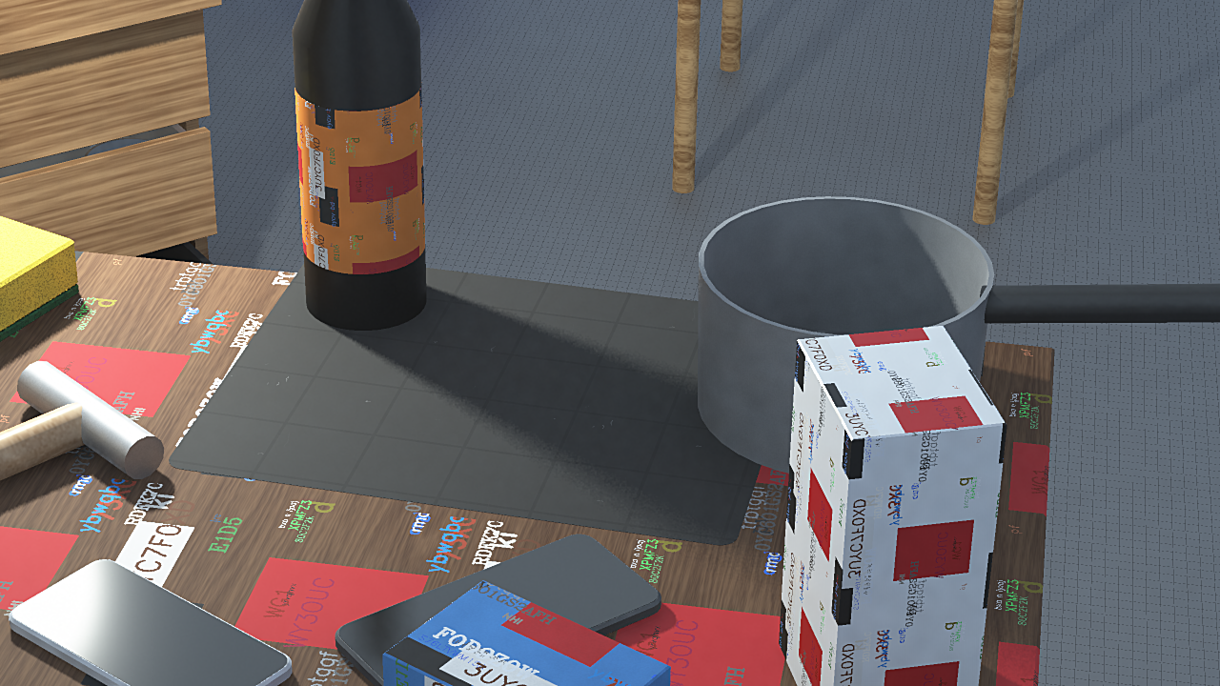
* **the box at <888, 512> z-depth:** 1.18 m
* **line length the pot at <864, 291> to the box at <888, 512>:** 0.41 m
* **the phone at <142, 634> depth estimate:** 1.31 m
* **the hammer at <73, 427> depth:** 1.45 m
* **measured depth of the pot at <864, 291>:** 1.57 m
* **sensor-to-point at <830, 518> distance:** 1.20 m
